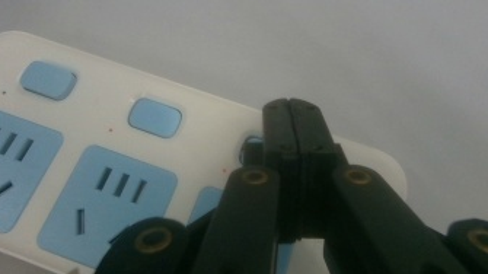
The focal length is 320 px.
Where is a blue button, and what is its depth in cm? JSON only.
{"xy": [47, 79], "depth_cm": 11.4}
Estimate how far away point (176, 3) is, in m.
0.165
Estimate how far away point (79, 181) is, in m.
0.104
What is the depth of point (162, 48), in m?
0.156
